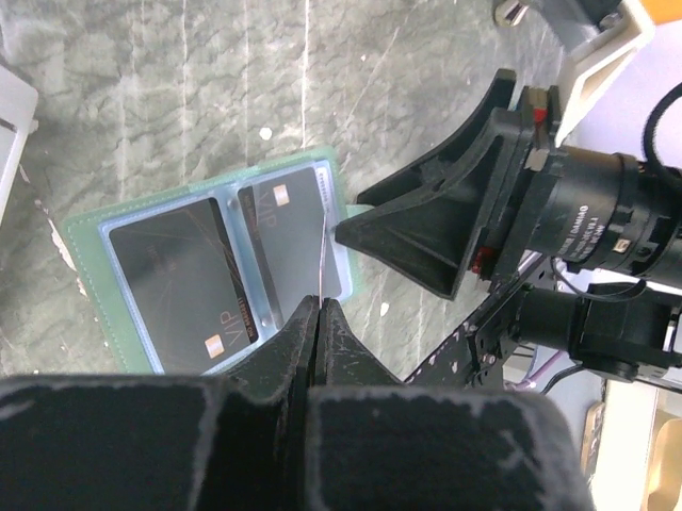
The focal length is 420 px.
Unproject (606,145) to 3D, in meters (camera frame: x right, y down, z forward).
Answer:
(0.378, -0.160, 0.584)

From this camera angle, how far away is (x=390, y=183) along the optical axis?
26.9cm

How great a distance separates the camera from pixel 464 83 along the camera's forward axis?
36.6cm

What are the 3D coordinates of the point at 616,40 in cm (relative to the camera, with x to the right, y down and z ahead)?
(10.5, -8.2, 15.6)

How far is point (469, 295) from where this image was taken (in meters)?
0.409

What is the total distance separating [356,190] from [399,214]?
74 millimetres

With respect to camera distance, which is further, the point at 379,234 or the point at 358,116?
the point at 358,116

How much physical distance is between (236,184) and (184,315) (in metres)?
0.073

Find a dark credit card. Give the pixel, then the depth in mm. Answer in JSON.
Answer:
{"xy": [181, 282], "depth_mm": 209}

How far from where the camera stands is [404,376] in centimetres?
35.2

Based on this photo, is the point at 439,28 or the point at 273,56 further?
the point at 439,28

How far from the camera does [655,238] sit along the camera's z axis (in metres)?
0.193

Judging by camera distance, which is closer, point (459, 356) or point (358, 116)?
point (358, 116)

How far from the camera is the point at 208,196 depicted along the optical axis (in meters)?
0.213

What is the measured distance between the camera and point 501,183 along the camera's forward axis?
0.180m

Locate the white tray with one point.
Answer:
(9, 117)

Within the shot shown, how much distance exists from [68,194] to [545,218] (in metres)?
0.215

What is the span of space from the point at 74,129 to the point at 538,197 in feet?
0.664

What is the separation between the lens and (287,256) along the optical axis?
0.805 feet
